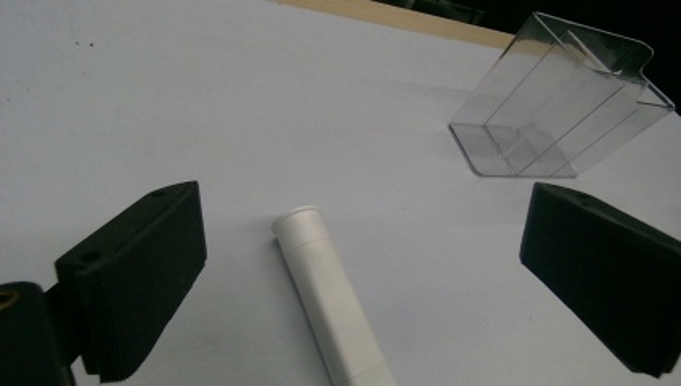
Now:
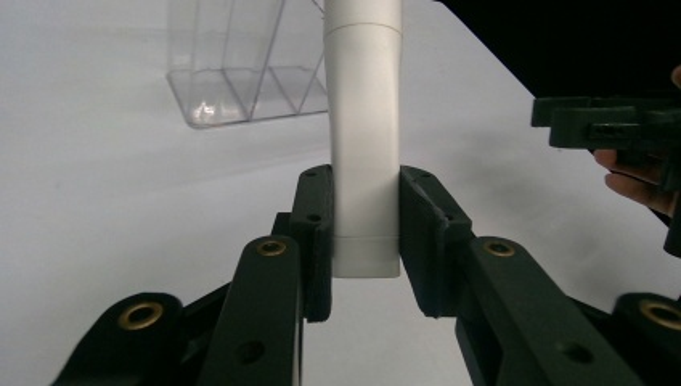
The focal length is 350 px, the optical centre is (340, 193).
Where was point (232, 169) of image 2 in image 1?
[511, 218]
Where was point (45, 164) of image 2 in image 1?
[392, 189]
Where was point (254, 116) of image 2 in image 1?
[521, 173]
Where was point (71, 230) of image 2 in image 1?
[419, 247]
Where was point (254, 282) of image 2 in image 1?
on the gripper
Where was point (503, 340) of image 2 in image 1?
on the gripper
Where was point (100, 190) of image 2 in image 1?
[429, 218]
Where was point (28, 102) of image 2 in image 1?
[371, 137]
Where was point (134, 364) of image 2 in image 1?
on the gripper
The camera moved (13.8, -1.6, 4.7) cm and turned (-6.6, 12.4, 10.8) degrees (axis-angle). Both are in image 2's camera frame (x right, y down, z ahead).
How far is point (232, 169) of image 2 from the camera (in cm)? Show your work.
Match in image 1: (511, 218)
Lens distortion: small
Without the rotation = (511, 218) rotated by (6.6, -12.4, -10.8) degrees = (423, 154)
Shift in x = 423 - 232 = 191 px
Pixels from centre = 423 - 340 = 83 px
Depth = (focal length × move right - pixels from centre × move ahead) / shift = (350 × 13.8 - 83 × 4.7) / 191 = (4830 - 390.1) / 191 = 4439.9 / 191 = 23.2 cm
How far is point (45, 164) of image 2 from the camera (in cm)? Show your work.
Match in image 1: (392, 189)
Lens distortion: small
Without the rotation = (392, 189) rotated by (6.6, -12.4, -10.8) degrees = (311, 146)
Shift in x = 311 - 45 = 266 px
Pixels from centre = 311 - 340 = -29 px
Depth = (focal length × move right - pixels from centre × move ahead) / shift = (350 × 13.8 - (-29) × 4.7) / 266 = (4830 - (-136.3)) / 266 = 4966.3 / 266 = 18.7 cm
